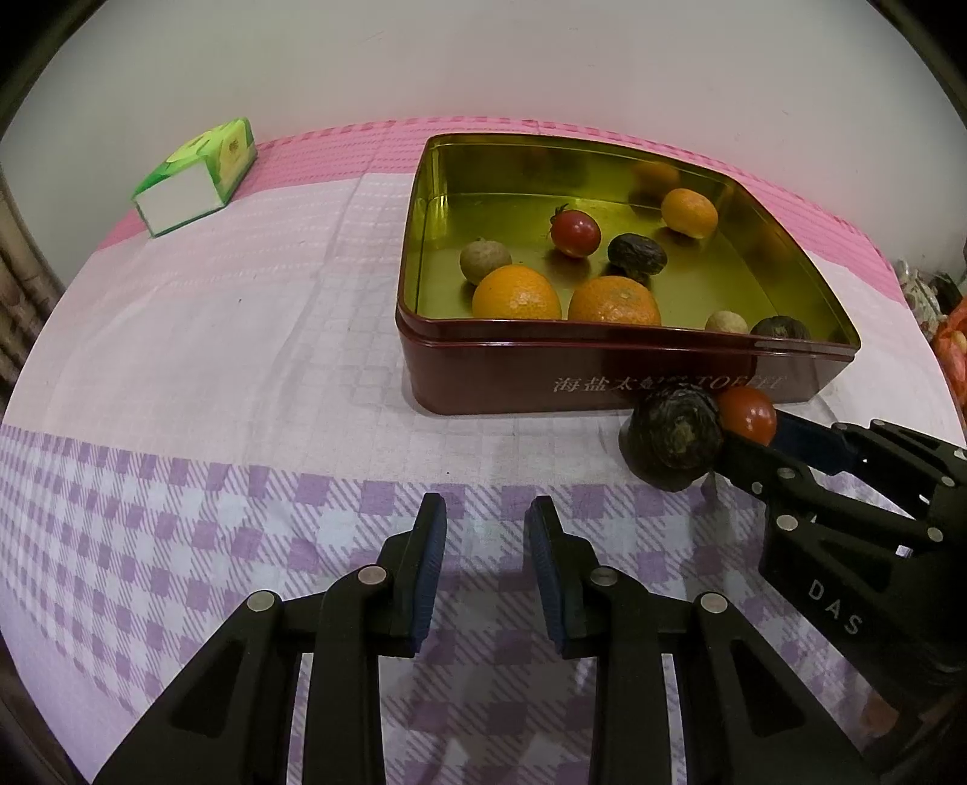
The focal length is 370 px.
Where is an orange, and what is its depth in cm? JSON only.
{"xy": [515, 290], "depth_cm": 13.9}
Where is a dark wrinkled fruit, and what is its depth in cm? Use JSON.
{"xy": [672, 437], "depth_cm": 12.5}
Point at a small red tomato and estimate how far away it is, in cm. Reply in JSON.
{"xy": [575, 232], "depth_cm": 18.1}
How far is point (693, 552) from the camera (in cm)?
12.2
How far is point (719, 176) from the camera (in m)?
0.200
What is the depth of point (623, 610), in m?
0.065
